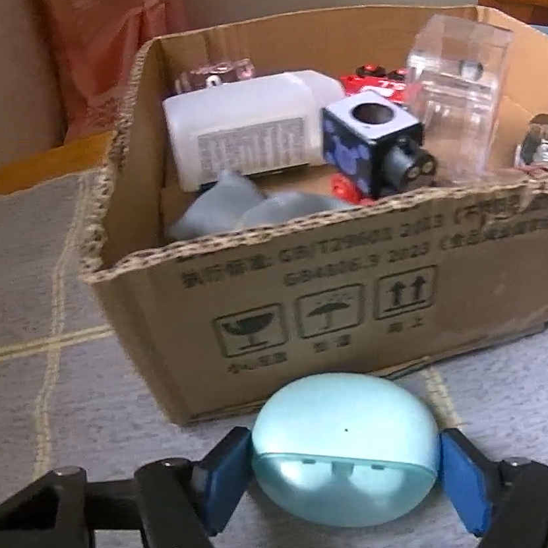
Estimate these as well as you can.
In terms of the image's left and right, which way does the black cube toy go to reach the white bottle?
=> left
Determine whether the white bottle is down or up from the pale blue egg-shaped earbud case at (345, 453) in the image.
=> up
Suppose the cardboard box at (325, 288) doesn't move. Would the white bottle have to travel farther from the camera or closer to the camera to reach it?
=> closer
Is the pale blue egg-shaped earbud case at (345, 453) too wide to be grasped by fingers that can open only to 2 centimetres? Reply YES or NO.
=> YES
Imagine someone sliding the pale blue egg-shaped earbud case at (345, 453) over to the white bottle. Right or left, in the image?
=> left
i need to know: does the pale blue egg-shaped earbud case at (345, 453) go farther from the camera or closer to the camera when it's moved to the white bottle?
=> farther
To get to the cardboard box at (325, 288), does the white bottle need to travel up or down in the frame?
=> down
